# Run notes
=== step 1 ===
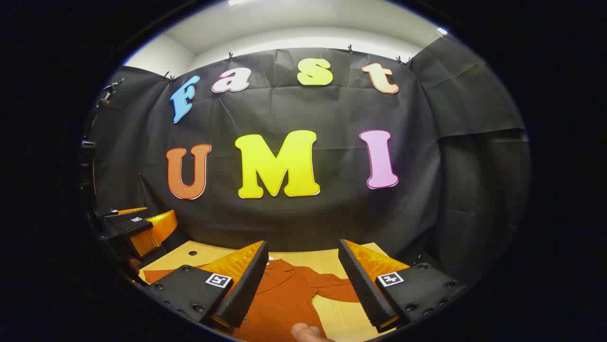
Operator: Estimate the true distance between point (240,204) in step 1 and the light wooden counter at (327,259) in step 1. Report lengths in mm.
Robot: Close to 477 mm.
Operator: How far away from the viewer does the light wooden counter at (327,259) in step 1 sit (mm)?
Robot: Its depth is about 578 mm.
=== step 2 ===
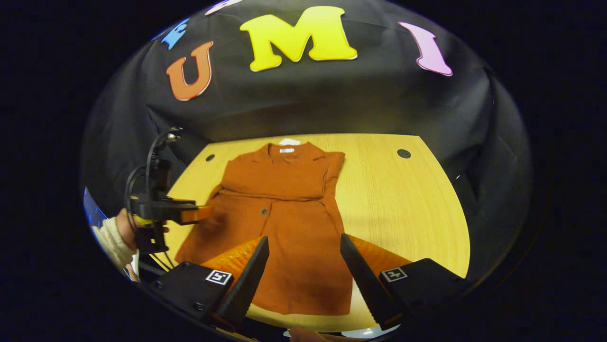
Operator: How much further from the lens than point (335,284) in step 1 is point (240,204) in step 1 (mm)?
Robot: It's 243 mm deeper.
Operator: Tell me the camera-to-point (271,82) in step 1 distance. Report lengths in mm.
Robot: 781 mm from the camera.
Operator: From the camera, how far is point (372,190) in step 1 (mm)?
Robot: About 694 mm.
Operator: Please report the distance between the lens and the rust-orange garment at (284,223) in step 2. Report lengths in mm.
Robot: Estimated at 345 mm.
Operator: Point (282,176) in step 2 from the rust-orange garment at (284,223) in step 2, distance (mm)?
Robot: Close to 168 mm.
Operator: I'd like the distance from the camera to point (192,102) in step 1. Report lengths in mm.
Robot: 629 mm or so.
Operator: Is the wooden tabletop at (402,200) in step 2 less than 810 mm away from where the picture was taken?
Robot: yes
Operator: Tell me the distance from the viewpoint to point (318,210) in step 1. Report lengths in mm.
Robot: 656 mm from the camera.
